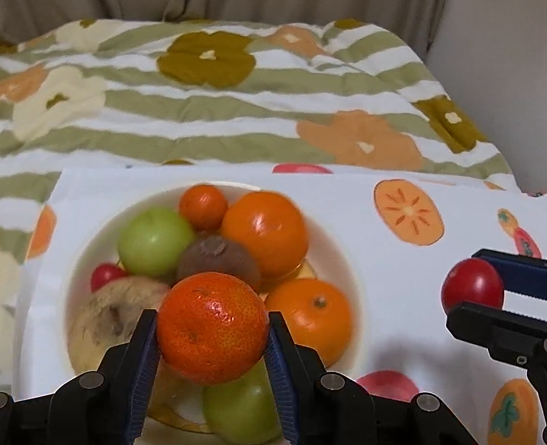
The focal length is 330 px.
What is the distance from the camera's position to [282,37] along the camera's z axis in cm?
92.8

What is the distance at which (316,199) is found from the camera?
0.304 meters

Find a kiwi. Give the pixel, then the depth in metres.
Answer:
(219, 256), 0.174 metres

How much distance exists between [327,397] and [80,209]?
0.266 metres

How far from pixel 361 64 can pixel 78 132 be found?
842mm

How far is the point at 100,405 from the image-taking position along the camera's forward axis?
0.063 metres

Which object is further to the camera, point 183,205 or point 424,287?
point 424,287

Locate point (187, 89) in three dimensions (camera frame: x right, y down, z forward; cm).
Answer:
(-19.2, -31.6, 71.3)

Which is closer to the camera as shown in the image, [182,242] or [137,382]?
[137,382]

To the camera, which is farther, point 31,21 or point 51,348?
point 31,21

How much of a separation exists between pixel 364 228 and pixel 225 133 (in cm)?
42.0

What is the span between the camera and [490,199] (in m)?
0.366

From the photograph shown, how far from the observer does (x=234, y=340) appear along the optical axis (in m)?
0.098

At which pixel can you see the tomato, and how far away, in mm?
[471,284], 122 mm

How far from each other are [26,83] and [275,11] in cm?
91.5

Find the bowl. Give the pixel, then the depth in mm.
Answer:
[360, 283], 218 mm

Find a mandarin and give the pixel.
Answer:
(213, 327)

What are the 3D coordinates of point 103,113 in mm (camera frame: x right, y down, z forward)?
(-350, -237, 601)

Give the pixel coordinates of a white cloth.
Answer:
(400, 240)

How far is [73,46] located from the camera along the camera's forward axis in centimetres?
82.8

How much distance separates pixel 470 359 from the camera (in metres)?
0.228

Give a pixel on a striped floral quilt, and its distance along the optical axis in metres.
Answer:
(215,113), 0.664 metres

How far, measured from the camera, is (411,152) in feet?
2.203
